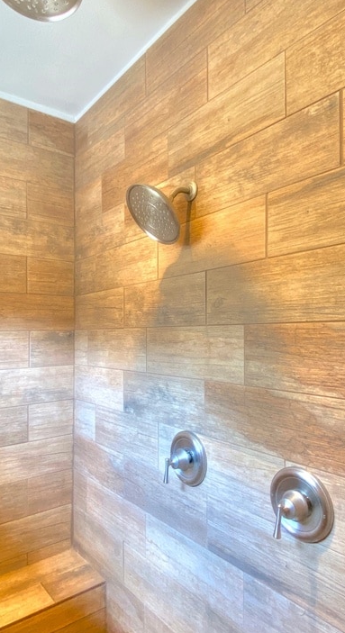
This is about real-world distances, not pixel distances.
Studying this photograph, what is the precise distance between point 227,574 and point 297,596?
22 centimetres

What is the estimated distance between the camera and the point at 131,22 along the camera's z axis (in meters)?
1.26

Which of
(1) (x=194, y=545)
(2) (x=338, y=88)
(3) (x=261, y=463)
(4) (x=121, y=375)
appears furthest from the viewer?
(4) (x=121, y=375)

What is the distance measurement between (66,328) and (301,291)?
3.91 ft

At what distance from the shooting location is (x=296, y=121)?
881mm

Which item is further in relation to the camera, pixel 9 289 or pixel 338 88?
pixel 9 289

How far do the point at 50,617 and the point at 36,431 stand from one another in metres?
0.66

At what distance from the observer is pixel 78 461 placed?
1.75 metres

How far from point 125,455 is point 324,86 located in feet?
4.16

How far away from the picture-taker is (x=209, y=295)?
1105 millimetres

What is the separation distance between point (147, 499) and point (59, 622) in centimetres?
60

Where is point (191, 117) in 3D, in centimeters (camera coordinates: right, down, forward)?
(6, -60, 117)

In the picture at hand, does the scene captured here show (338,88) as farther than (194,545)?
No

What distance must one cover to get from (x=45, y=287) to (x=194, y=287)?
2.79 feet

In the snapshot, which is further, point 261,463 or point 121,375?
point 121,375

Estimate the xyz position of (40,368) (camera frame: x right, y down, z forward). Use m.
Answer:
(-0.57, 0.22, 1.71)

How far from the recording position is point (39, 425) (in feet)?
5.62

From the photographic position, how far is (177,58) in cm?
123

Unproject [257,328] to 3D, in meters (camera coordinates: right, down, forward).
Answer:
(0.21, 0.03, 0.97)

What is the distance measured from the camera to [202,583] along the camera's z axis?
3.67 ft

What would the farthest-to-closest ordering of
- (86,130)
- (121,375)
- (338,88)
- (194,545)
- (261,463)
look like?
(86,130) → (121,375) → (194,545) → (261,463) → (338,88)

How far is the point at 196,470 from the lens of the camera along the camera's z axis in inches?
43.9

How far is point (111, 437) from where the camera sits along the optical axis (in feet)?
5.02
